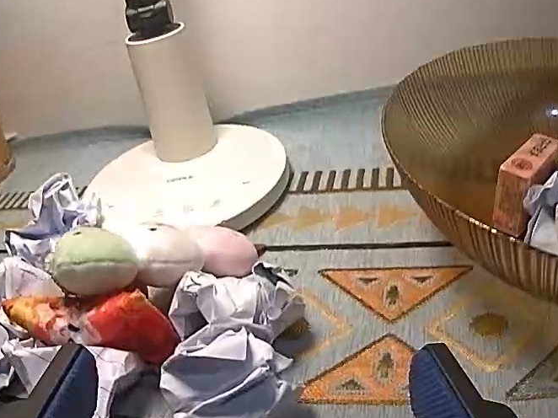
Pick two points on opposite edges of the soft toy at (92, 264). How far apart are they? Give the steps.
Actual size ≈ 3.2 cm
Opposite edges: (92, 227), (92, 294)
Size in the image = 294 − 227 = 67 px
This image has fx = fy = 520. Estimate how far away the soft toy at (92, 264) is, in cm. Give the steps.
Distance from the camera = focal length × actual size / size in the image = 520 × 3.2 / 67 = 24.8 cm
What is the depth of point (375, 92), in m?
0.419
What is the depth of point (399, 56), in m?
0.396
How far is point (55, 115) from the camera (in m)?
0.507
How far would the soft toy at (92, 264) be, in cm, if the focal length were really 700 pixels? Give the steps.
Distance from the camera = focal length × actual size / size in the image = 700 × 3.2 / 67 = 33.4 cm
